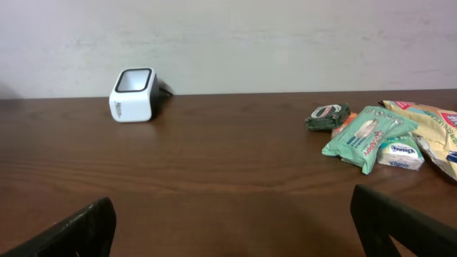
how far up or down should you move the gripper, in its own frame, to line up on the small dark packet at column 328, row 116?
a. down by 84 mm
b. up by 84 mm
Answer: a
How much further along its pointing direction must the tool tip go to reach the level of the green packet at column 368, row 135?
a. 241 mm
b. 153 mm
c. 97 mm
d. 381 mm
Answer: a
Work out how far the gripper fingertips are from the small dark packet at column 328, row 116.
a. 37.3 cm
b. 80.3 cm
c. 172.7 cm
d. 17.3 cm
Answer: a
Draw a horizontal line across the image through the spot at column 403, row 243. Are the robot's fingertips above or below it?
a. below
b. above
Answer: b
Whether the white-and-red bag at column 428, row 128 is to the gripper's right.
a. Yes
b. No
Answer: a
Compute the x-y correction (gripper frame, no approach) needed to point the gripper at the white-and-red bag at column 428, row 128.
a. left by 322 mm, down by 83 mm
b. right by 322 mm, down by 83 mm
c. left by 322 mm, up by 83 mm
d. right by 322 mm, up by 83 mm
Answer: b
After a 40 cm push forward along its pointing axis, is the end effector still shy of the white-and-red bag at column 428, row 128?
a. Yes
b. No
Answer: b
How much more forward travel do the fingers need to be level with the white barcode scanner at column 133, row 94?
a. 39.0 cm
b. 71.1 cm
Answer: a
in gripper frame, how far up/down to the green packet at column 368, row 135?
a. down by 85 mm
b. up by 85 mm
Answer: a
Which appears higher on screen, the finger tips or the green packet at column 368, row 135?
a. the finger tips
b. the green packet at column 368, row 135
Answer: b
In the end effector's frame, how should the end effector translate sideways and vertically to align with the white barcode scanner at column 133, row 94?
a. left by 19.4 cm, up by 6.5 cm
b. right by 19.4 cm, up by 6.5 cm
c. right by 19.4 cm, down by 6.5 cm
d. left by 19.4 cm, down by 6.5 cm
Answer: d
